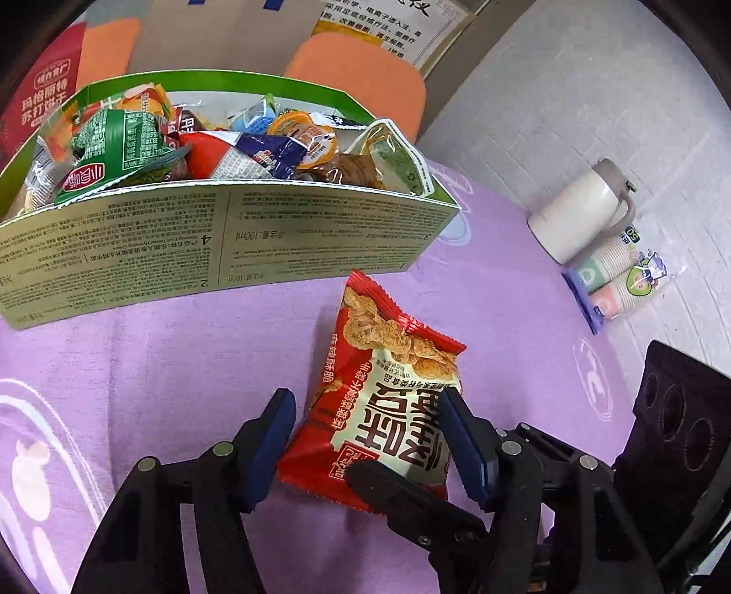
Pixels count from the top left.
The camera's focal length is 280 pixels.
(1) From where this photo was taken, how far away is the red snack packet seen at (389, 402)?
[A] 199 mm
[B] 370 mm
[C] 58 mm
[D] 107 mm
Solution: D
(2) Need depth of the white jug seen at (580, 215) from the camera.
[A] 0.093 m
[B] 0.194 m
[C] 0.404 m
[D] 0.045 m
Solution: C
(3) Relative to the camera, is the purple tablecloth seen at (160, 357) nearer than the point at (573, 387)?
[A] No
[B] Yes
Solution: B
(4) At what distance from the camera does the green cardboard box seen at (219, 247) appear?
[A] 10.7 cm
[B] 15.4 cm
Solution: A
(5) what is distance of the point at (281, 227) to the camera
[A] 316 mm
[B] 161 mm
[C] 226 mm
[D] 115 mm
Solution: D
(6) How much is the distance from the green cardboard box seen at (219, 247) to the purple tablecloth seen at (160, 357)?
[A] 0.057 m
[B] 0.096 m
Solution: A
